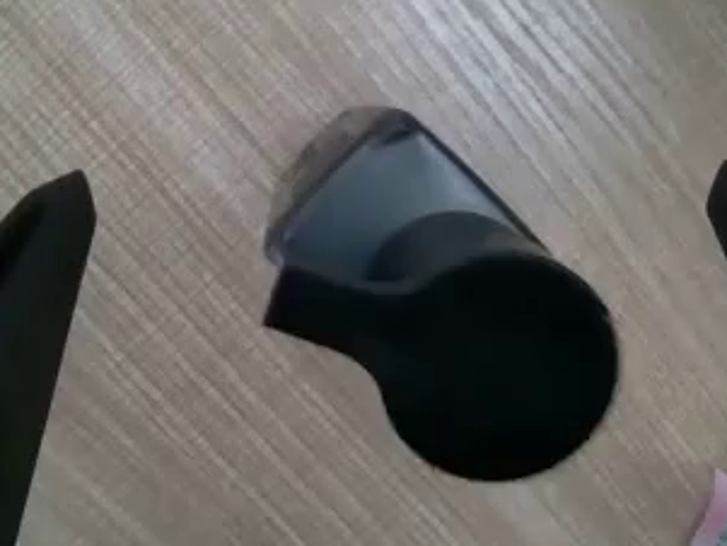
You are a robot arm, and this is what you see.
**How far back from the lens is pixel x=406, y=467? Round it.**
Around 26 cm.

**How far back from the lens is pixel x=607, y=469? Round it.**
Around 26 cm.

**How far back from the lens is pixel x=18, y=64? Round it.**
Around 22 cm.

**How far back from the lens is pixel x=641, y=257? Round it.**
Around 25 cm.

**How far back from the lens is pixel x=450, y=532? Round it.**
Around 26 cm.

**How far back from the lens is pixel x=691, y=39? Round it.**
Around 24 cm.

